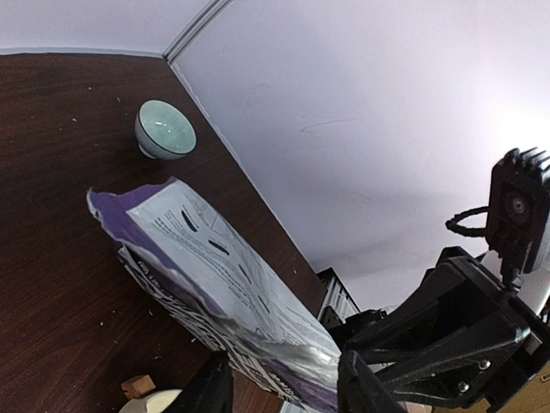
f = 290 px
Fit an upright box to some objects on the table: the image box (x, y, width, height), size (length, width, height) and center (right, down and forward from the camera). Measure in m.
- small brown wooden block: [121, 375, 35, 25]; [0.021, 0.020, 0.046]; [-0.143, 0.180, 0.229] m

